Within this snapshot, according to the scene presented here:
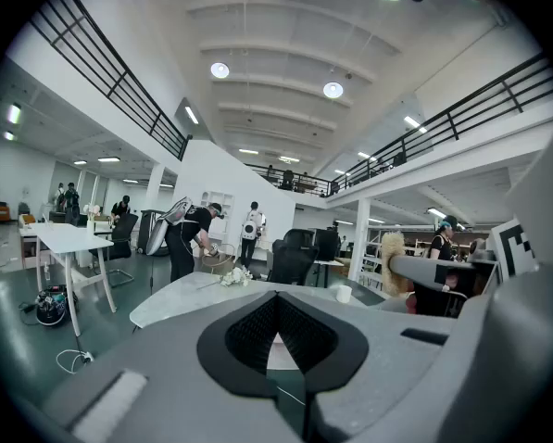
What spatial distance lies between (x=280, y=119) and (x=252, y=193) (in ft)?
11.852

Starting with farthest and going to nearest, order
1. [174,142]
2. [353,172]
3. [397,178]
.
1. [353,172]
2. [174,142]
3. [397,178]

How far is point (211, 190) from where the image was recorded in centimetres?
379.6

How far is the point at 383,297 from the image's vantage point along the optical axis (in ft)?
8.187

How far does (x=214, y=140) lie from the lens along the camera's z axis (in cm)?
520.0

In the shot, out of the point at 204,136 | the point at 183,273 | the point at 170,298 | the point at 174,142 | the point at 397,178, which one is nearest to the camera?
the point at 170,298

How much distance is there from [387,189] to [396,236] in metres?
3.695

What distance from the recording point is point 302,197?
18.378ft

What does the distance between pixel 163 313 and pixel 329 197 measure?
5757mm

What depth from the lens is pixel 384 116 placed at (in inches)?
112.40

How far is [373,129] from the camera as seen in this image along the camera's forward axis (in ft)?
11.223

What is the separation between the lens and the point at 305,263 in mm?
1303

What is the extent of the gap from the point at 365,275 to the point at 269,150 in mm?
6612

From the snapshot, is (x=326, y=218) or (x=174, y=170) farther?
(x=326, y=218)

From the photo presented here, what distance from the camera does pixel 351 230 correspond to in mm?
5933

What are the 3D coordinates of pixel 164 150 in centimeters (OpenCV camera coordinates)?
(-294.0, -187.4, 288.1)

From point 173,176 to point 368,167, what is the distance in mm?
6059

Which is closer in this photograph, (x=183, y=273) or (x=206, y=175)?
(x=183, y=273)

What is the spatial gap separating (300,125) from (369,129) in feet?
9.214

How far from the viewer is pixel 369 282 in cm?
337.5

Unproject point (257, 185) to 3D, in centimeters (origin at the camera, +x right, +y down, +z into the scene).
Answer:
(-57.9, -106.4, 407.5)

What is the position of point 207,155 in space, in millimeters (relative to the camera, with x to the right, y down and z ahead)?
(-2072, -2012, 3782)

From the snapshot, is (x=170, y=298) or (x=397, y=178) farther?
(x=397, y=178)
